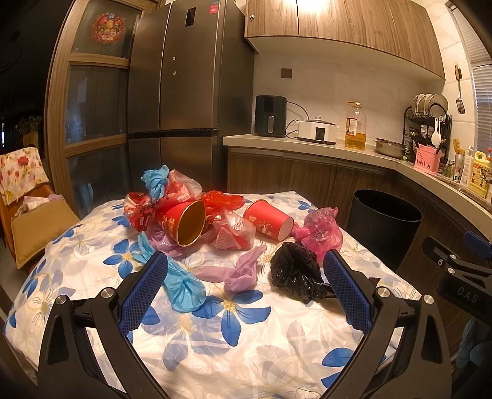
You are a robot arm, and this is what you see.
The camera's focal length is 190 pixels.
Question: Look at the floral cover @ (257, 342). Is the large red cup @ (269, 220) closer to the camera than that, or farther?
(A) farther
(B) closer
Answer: A

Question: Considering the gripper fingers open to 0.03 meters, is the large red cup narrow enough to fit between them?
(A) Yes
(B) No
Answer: B

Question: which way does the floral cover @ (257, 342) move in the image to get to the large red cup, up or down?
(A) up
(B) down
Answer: A

